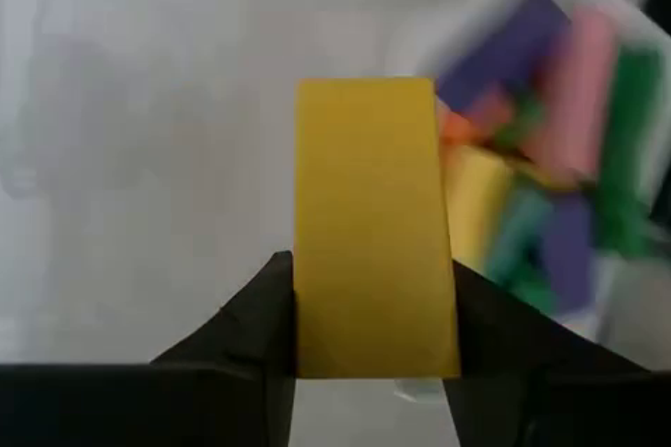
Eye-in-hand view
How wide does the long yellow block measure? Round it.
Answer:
1 inch.
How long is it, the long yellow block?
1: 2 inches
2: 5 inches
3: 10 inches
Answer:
1: 2 inches
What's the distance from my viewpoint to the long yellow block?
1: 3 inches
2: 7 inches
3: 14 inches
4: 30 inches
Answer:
1: 3 inches
